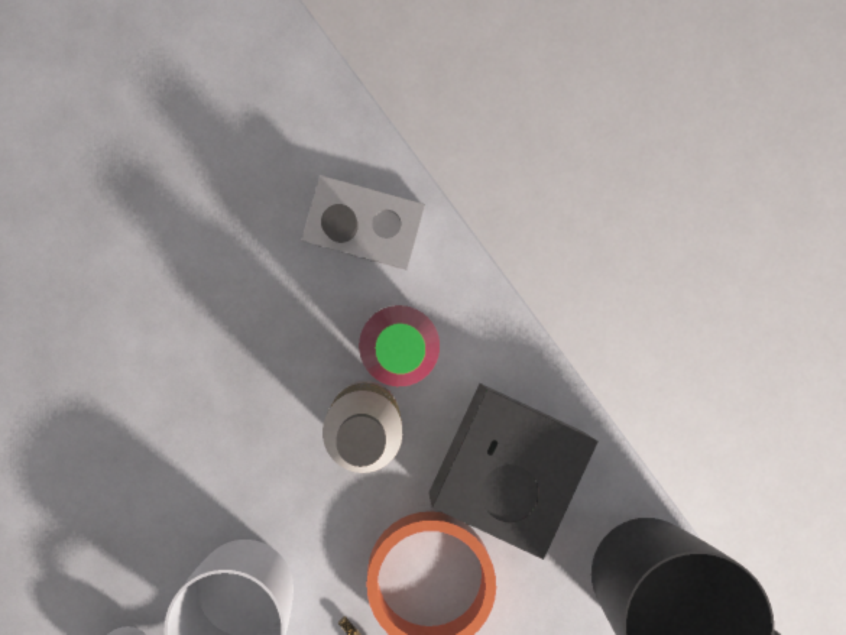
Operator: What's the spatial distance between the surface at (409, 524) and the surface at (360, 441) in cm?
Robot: 11.5
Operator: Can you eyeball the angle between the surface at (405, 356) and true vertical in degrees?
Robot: 90
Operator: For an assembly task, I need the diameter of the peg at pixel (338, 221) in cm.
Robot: 2.5
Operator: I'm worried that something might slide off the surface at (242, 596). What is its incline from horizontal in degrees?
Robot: 0
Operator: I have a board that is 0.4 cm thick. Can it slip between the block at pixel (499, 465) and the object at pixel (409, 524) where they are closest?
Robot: Yep.
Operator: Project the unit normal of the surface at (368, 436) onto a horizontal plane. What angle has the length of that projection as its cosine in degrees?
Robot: 90
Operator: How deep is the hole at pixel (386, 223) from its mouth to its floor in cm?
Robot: 1.1
